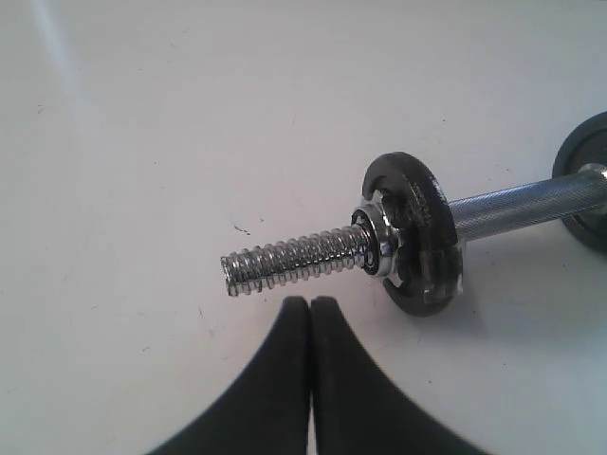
nearer the camera, the spot at [582, 246] or the spot at [423, 236]	spot at [423, 236]
the spot at [82, 19]–the spot at [423, 236] distance (centimeters)	56
the spot at [82, 19] observed depth (centimeters)	59
which nearer the spot at [186, 172] vs the spot at [86, 354]	spot at [86, 354]
